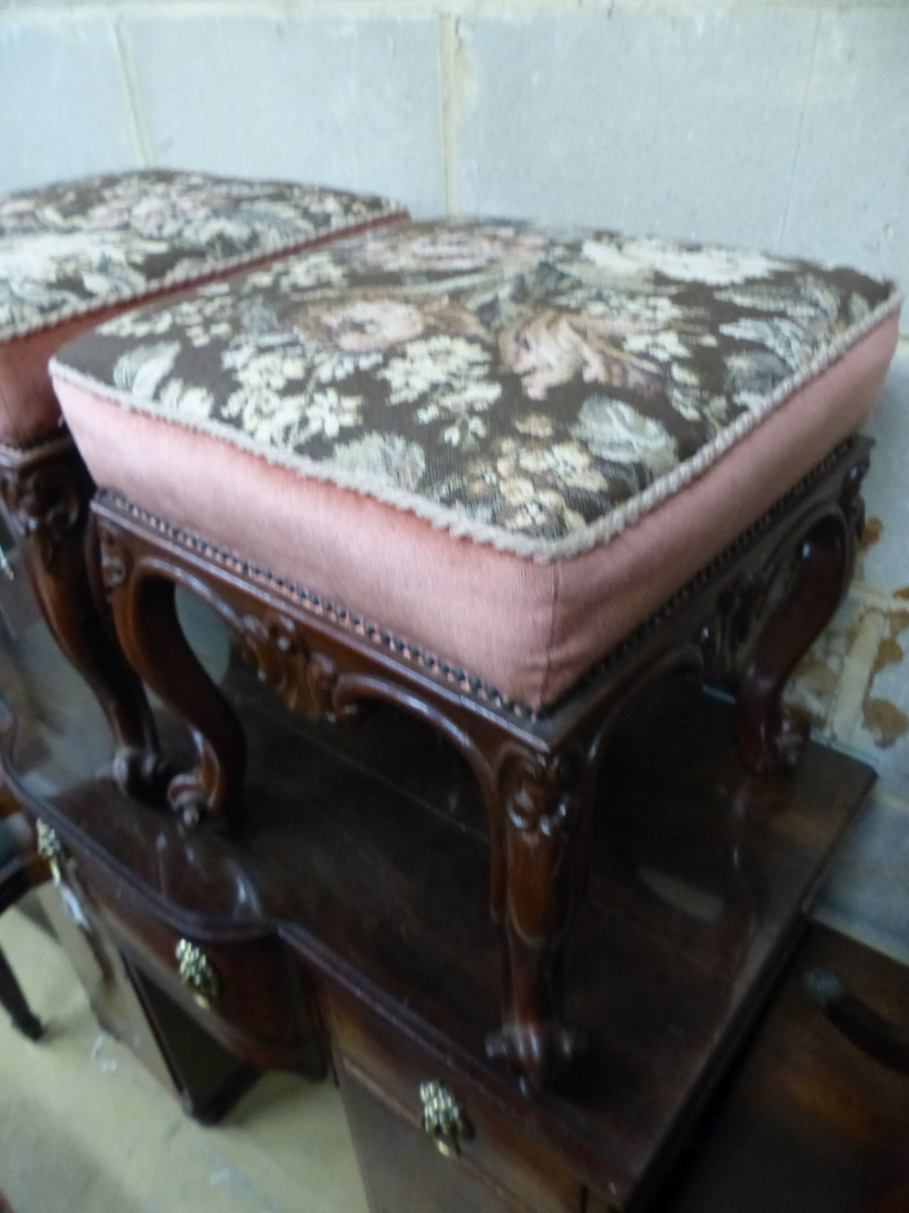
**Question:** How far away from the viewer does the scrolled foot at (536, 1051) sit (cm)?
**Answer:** I'd estimate 89.7 centimetres.

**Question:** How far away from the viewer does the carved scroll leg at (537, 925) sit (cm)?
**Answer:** I'd estimate 81.4 centimetres.

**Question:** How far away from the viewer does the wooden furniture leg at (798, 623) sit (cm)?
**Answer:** I'd estimate 111.6 centimetres.

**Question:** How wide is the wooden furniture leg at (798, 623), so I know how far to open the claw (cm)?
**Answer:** Roughly 6.0 centimetres.

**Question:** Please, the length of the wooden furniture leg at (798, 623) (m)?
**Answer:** It's 0.295 metres long.

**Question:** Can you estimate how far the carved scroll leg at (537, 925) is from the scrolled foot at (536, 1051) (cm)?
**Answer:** Just about 13.8 centimetres.

